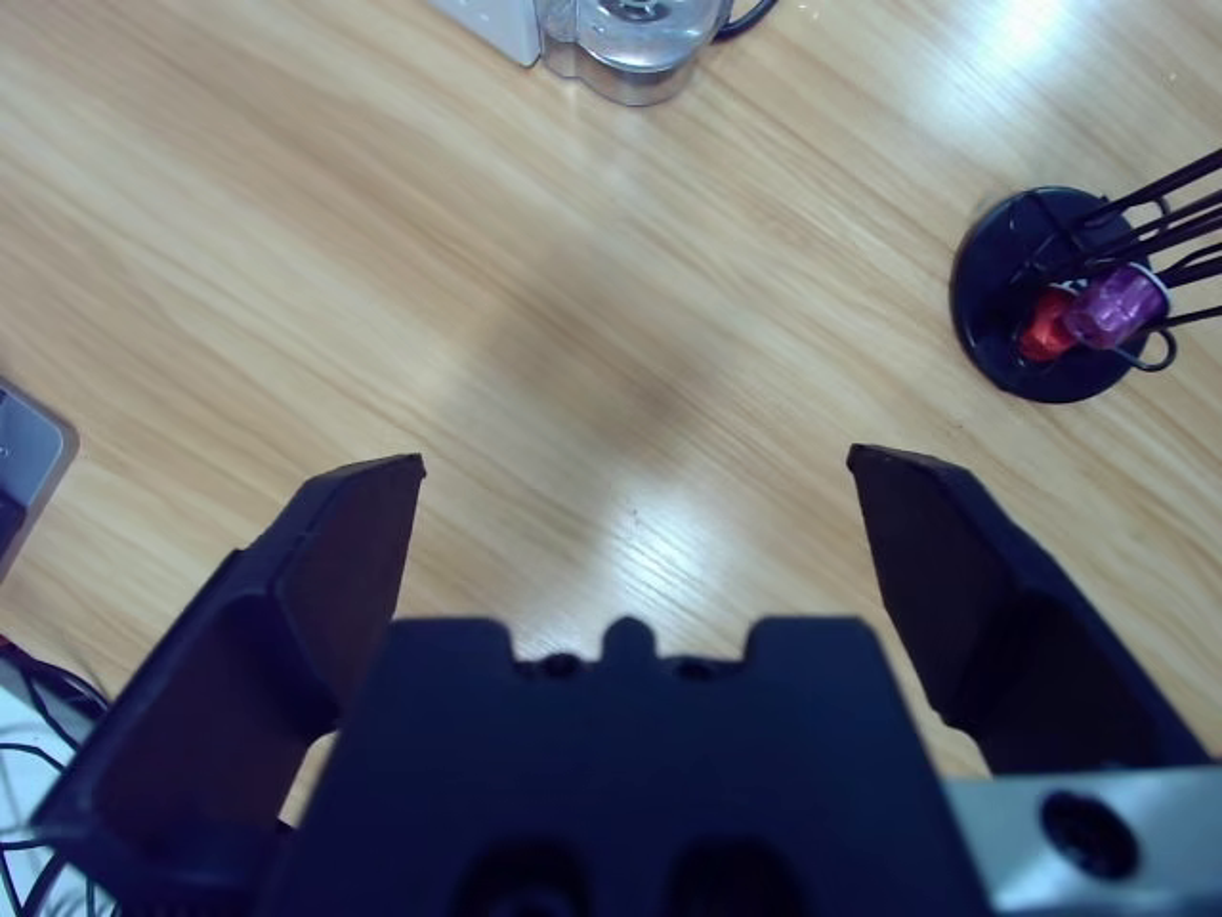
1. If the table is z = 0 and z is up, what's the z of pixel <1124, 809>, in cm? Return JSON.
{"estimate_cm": 24.8}
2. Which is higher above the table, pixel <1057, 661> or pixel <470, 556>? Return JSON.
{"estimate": "pixel <1057, 661>"}
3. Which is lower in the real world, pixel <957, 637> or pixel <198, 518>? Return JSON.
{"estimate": "pixel <198, 518>"}
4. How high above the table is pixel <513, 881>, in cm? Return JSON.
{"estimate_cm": 24.8}
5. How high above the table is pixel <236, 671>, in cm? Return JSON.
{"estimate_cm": 22.1}
